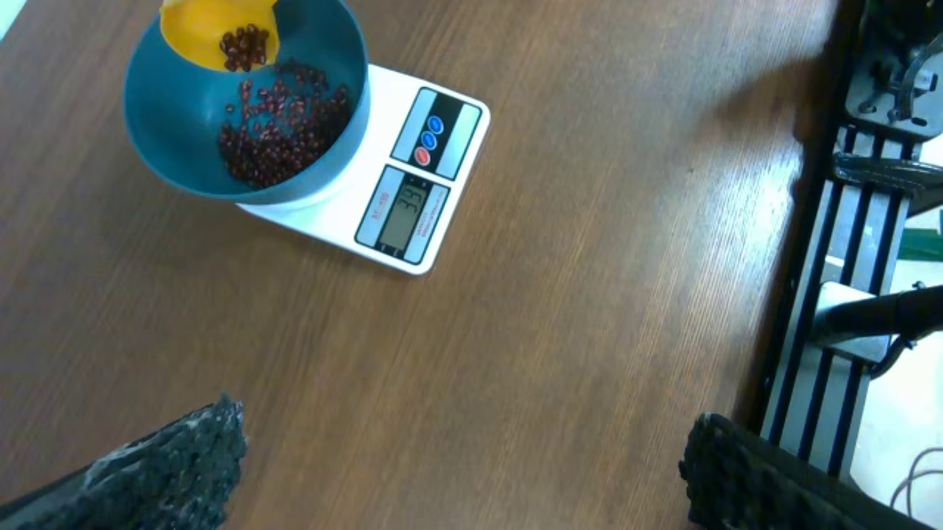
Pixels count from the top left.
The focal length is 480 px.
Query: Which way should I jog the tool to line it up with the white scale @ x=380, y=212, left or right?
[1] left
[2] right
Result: 1
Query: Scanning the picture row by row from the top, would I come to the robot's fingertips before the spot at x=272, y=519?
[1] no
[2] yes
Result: 2
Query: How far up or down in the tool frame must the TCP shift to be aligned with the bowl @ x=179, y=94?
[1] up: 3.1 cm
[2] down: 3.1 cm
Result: 1
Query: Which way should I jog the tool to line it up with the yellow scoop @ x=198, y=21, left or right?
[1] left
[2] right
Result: 1
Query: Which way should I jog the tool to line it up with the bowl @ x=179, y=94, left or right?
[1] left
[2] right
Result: 1
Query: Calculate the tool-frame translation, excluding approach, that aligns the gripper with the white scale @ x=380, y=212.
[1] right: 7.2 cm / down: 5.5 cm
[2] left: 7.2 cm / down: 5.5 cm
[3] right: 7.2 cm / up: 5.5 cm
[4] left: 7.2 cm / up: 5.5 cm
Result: 2
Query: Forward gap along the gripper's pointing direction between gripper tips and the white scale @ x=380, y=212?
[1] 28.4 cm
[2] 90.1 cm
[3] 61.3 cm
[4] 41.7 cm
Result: 1
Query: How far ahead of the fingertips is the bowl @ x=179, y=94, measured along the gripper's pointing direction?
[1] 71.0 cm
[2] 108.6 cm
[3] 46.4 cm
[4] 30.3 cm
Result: 4
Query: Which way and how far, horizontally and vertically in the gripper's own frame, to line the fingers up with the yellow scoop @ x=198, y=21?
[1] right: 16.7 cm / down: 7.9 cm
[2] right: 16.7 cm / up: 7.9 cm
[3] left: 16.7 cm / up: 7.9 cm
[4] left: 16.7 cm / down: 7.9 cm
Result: 3
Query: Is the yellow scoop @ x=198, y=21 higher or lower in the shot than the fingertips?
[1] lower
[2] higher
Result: 2
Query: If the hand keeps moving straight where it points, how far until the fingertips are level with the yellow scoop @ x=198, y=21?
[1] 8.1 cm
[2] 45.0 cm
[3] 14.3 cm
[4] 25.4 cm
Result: 4
